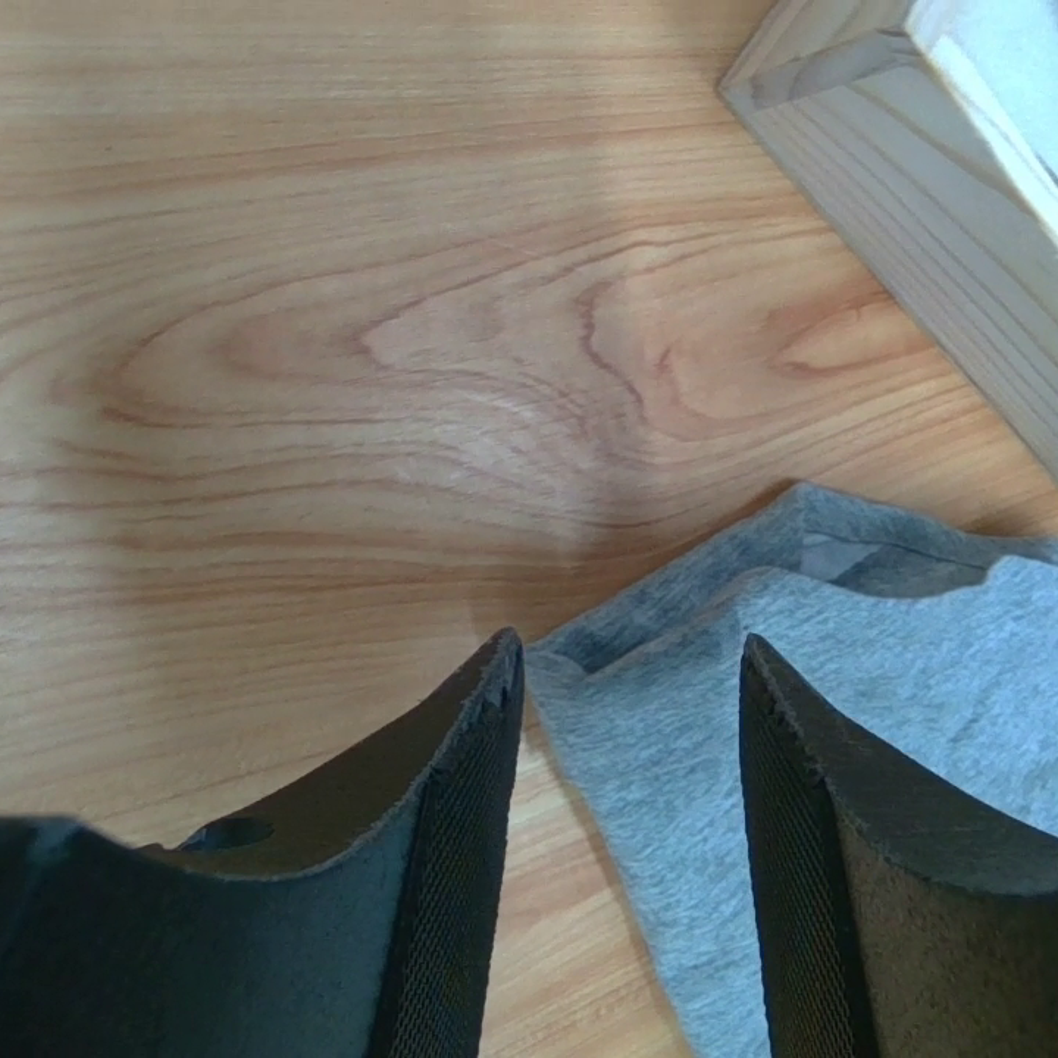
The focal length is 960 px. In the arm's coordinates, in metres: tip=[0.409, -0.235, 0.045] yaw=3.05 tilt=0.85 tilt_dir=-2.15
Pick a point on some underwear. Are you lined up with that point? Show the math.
Underwear: at (982, 684)
Where the gripper would land if lowered straight down: (546, 616)
Gap right in the image ≈ 0.107 m
Gap up in the image ≈ -0.026 m
Image right, in the arm's axes = (cos(yaw), sin(yaw)) = (cos(3.05), sin(3.05)) = (-0.996, 0.091)
Image up, in the arm's axes = (-sin(yaw), cos(yaw)) = (-0.091, -0.996)
Move = gap right * image right + gap up * image up = 0.107 * (-0.996, 0.091) + (-0.026) * (-0.091, -0.996) = (-0.104, 0.036) m
Goal = tip + move = (0.409, -0.235) + (-0.104, 0.036) = (0.305, -0.199) m
Distance to move = sqrt((-0.104)^2 + 0.036^2) = 0.110 m
Lined up (within 0.02 m)? 0.110 >= 0.02, so no
